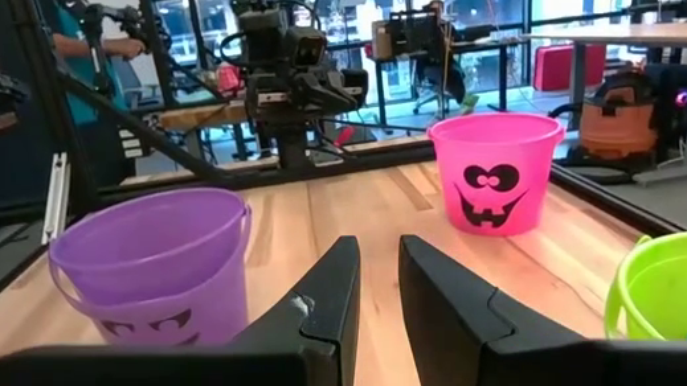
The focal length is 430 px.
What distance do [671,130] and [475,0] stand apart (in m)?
2.52

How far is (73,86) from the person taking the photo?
26.06 inches

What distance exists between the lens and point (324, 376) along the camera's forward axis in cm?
4.2

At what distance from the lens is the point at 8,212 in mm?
742

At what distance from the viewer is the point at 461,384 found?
69mm

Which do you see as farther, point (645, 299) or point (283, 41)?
point (283, 41)

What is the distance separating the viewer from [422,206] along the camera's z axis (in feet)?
1.96

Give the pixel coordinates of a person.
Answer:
(58, 16)

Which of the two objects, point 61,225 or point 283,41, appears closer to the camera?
point 283,41

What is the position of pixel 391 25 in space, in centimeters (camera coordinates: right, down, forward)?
(46.8, -164.2, 418.9)

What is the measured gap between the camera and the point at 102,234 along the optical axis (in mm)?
376

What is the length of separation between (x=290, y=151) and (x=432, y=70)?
158.41 inches

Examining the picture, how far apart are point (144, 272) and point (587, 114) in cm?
326.0

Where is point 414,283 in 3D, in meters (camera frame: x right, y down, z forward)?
(0.015, 0.019, 0.091)

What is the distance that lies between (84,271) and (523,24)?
5.20 meters

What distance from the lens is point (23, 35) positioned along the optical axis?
2.024 feet

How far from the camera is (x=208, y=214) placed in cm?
40.6

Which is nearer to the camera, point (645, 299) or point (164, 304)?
point (645, 299)
